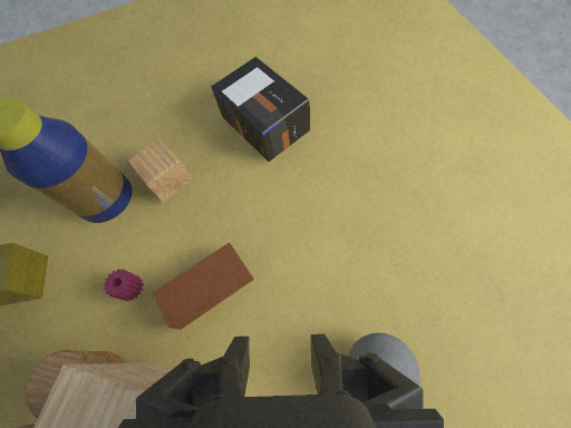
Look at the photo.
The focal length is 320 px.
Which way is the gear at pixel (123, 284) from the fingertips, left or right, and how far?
11.2cm left.
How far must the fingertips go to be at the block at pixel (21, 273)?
21.2cm.
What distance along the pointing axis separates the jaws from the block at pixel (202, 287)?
7.4cm.
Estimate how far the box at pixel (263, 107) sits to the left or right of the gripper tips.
1.2cm left.
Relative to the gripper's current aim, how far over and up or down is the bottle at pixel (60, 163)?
14.3cm left; 9.6cm up.
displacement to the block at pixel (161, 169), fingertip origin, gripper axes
9.3cm left; 9.7cm up; 10.8cm forward.
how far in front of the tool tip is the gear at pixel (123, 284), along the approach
8.3cm.
